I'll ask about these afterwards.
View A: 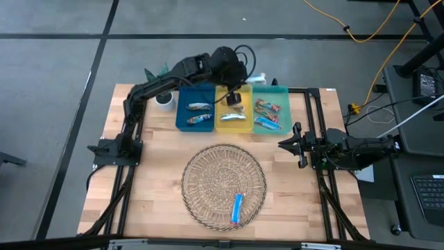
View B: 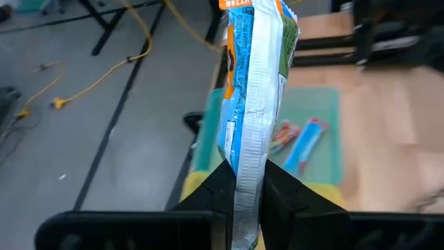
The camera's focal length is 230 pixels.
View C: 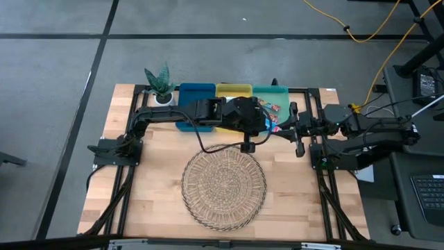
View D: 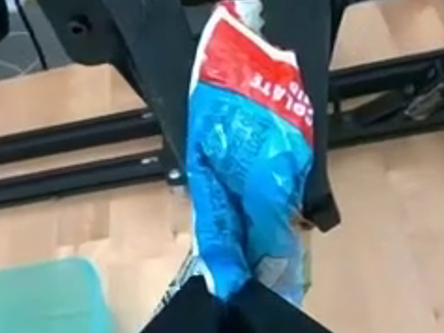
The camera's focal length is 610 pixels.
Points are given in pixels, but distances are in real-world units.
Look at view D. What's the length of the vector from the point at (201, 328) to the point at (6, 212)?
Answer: About 50.0 cm apart.
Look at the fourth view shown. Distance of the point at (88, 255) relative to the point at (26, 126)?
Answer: roughly 17.3 cm
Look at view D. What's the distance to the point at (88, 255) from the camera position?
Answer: Depth: 50.1 cm.
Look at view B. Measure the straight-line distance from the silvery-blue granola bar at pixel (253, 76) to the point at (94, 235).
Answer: roughly 6.5 cm
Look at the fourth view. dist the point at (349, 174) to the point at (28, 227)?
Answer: About 28.0 cm apart.
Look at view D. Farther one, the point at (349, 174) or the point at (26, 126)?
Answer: My answer is the point at (26, 126).
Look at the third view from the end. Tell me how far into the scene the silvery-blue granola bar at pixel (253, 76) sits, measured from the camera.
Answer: Somewhere near 8.0 cm.
